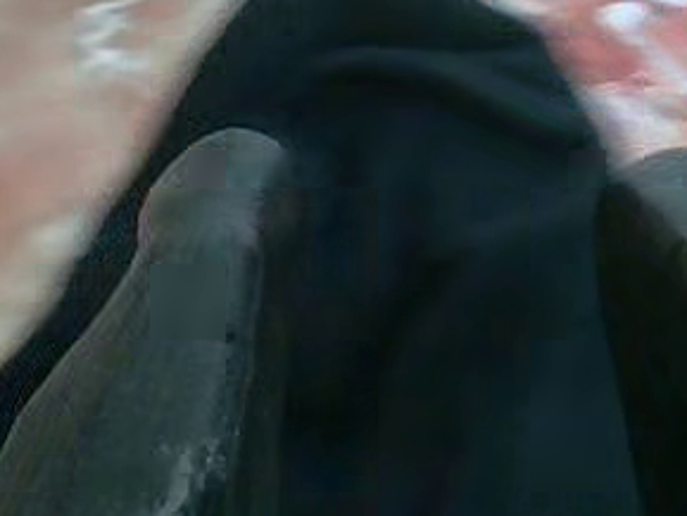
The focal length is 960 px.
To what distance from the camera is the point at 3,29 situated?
37.2cm

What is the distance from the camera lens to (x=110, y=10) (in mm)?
378

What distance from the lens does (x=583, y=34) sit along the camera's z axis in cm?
34.4

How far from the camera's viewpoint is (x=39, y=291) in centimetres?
24.9

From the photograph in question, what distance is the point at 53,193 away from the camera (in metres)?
0.280

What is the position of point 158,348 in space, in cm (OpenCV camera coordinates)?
(-1.2, 0.6, 6.4)

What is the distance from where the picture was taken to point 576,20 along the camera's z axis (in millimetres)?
354

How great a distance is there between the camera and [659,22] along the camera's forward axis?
35.3cm

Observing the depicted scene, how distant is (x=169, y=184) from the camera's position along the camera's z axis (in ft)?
0.294

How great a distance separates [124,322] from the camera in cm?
6.7

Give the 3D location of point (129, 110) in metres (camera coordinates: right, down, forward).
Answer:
(-0.070, -0.049, 0.312)

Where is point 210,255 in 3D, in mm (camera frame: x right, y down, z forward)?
(-10, 0, 72)
